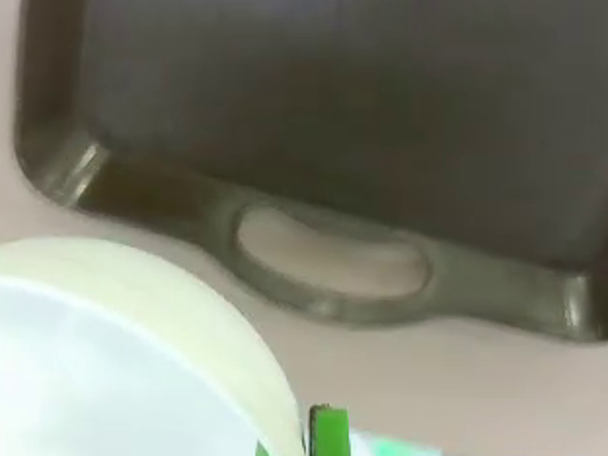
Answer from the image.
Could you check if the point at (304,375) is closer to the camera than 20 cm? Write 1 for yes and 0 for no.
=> 0
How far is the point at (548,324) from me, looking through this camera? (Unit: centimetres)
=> It's 30.5 cm away.
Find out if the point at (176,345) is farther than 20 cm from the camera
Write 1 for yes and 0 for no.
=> 0
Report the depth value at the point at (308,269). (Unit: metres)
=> Around 0.311 m.
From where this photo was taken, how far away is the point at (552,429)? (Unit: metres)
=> That's 0.368 m.
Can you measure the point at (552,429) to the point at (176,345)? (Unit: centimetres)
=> Estimated: 31.8 cm.
